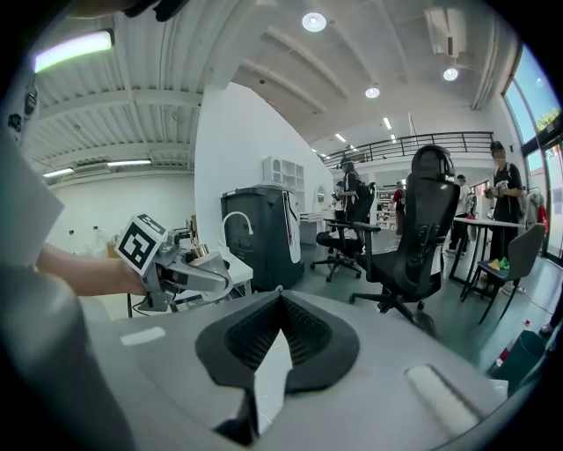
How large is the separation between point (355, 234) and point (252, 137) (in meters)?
2.279

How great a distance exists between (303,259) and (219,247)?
130.3 cm

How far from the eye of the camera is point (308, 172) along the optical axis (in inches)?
123.58

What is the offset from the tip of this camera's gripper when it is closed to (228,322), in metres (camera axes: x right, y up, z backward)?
(-0.021, 0.002, 0.048)

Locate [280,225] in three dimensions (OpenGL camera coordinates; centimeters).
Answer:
(-0.5, 0.0, -115.4)

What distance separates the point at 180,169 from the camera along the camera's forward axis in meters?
3.330

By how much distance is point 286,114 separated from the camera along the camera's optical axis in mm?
5049

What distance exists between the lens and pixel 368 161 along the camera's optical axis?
13.989 feet

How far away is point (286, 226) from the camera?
1.211m

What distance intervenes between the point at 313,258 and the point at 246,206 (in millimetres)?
1435

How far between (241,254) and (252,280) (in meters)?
0.252

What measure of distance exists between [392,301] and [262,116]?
333.3 cm

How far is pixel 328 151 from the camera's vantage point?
6371 millimetres

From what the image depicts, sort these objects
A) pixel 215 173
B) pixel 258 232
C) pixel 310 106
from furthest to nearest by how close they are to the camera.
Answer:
pixel 310 106 → pixel 215 173 → pixel 258 232

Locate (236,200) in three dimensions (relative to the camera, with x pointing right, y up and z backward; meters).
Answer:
(-0.399, 0.229, -1.140)

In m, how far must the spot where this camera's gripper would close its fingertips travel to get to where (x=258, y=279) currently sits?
1.070

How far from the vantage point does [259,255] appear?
105.6 centimetres

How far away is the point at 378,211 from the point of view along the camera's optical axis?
4.409m

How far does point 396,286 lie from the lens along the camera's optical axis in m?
0.543

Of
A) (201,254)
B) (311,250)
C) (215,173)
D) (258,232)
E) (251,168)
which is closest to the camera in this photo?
(201,254)

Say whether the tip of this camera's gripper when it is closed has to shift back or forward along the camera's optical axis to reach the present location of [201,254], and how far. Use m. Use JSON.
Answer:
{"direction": "forward", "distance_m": 0.110}

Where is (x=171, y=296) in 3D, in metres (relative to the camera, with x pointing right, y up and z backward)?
(-0.192, -0.124, -0.179)

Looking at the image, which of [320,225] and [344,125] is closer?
[320,225]

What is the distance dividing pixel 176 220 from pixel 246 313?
4.524 metres

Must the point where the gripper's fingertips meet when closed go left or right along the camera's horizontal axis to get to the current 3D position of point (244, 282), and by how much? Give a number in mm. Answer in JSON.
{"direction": "left", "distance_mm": 198}

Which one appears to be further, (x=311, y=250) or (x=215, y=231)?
(x=311, y=250)

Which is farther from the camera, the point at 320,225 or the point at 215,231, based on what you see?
the point at 320,225
